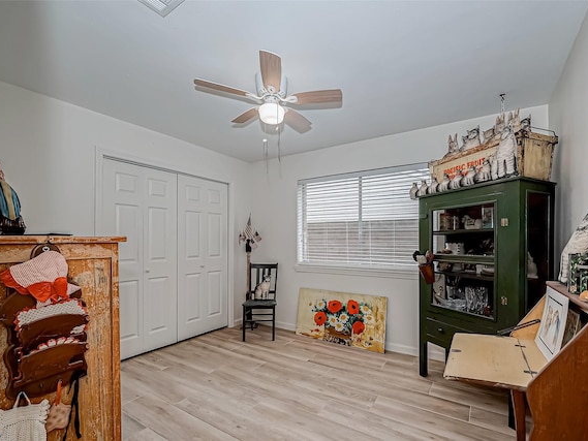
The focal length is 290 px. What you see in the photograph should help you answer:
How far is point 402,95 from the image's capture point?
2422 millimetres

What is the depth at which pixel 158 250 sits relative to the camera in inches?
134

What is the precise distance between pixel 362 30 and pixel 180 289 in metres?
3.29

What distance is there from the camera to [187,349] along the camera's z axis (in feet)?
11.0

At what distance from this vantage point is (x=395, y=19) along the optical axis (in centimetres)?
157

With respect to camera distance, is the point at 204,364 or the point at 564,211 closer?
the point at 564,211

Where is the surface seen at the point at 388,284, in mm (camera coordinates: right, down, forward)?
(1083, 736, 3331)

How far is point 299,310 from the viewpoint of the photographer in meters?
3.90

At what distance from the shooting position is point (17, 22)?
1.63 metres

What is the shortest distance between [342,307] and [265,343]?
103 cm

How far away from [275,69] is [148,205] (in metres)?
2.36

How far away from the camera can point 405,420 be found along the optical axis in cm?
200

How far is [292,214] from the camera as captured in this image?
13.4 feet

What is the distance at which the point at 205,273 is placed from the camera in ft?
12.9

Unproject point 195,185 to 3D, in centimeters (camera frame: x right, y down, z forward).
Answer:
(-127, -45, 383)

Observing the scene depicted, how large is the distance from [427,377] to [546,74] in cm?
262

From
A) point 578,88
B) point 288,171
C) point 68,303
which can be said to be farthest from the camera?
point 288,171

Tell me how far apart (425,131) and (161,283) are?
11.2 ft

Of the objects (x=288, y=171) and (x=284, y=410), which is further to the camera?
(x=288, y=171)

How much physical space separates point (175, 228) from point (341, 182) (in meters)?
2.14

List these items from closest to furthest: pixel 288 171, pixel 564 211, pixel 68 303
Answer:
pixel 68 303, pixel 564 211, pixel 288 171

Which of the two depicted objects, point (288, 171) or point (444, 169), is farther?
point (288, 171)

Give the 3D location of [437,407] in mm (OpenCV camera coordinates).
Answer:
(1070, 1391, 2146)
